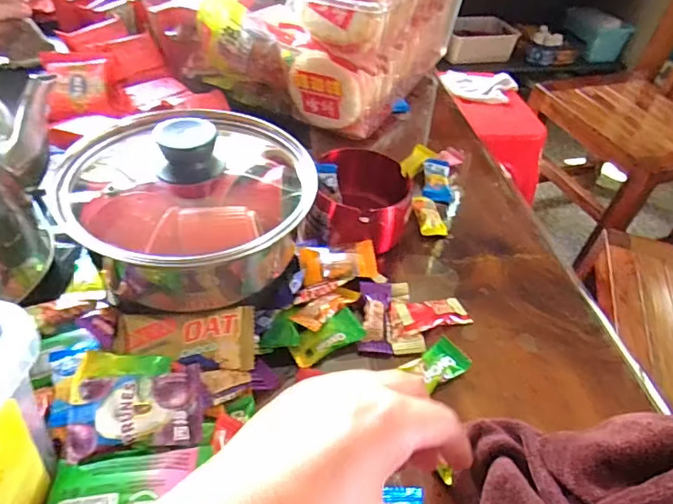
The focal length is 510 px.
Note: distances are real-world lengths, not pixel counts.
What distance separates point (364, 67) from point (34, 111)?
27.7cm

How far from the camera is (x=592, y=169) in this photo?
199.6cm

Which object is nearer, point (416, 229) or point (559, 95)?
point (416, 229)

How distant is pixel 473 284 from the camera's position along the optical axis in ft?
1.353

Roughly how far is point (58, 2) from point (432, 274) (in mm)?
570

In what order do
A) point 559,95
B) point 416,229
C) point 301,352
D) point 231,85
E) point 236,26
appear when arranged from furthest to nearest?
point 559,95 → point 231,85 → point 236,26 → point 416,229 → point 301,352

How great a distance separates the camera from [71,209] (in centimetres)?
31.4

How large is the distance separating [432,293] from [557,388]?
0.365 feet

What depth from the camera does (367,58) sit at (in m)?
0.471

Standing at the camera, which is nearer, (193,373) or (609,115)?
(193,373)

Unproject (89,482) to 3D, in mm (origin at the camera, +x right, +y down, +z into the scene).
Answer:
(-121, 113, 250)

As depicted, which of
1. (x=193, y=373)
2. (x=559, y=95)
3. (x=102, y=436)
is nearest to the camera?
(x=102, y=436)

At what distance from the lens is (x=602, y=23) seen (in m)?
2.406

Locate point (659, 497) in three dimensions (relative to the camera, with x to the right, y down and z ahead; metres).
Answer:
(0.129, 0.098, 0.204)

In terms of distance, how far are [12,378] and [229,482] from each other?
0.091 m

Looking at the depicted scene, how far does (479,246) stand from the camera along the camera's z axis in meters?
0.442

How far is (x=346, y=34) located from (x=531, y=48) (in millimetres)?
2336

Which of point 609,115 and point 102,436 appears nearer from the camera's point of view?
point 102,436

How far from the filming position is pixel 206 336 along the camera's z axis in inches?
12.57

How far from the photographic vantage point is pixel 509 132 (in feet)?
3.829

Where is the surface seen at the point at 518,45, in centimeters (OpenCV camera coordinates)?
(87.2, -98.9, 244.2)

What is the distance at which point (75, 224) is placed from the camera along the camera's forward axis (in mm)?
299

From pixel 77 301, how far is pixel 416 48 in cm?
45.9
